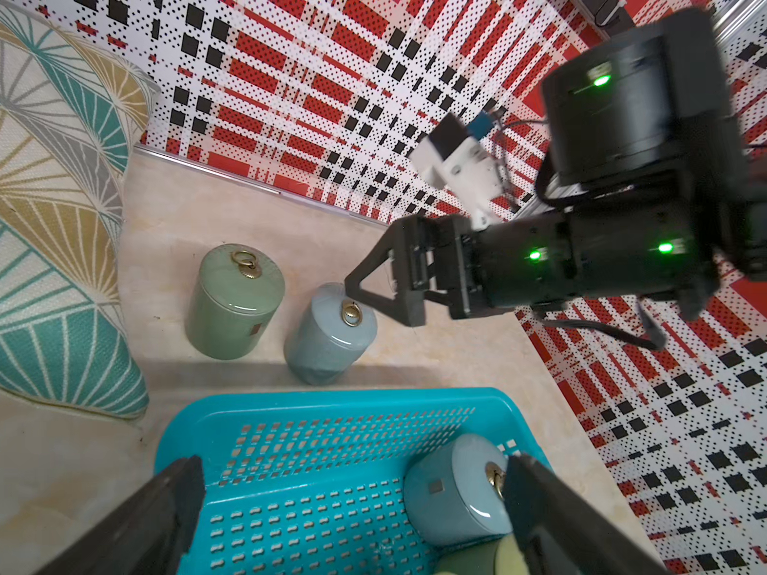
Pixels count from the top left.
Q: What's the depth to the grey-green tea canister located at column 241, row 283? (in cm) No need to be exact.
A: 30 centimeters
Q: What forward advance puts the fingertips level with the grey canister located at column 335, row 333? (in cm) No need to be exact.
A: 21 centimeters
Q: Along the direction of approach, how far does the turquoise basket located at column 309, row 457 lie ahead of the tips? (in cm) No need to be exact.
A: 13 centimeters
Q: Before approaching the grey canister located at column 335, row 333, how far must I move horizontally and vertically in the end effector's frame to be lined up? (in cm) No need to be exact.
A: left by 2 centimeters; down by 10 centimeters
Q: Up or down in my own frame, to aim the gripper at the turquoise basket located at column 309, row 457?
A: down
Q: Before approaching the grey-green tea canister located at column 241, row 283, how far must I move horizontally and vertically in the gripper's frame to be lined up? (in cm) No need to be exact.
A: left by 10 centimeters; down by 4 centimeters
